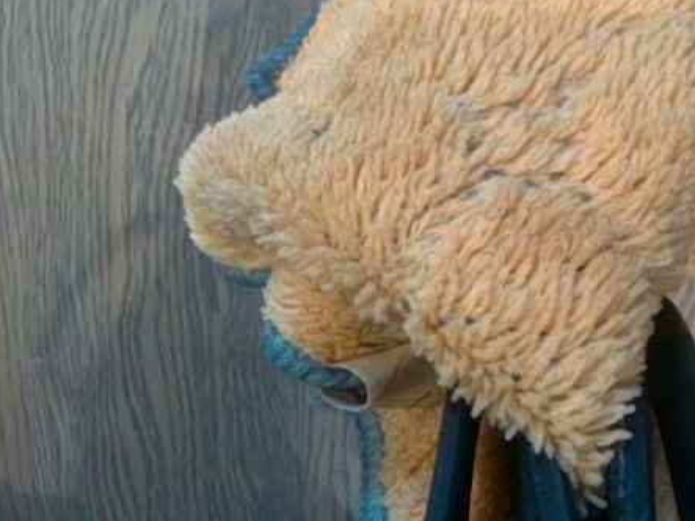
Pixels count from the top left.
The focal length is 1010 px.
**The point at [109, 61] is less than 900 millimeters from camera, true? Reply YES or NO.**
YES

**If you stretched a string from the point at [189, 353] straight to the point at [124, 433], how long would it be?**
Approximately 54 millimeters

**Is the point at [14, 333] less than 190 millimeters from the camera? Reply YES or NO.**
NO

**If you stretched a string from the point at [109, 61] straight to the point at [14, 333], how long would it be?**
Approximately 131 millimeters

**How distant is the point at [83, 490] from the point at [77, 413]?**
Approximately 41 millimeters

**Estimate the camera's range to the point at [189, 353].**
Approximately 456 millimeters

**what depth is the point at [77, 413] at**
Approximately 474 millimeters

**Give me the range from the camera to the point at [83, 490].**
Approximately 488 millimeters

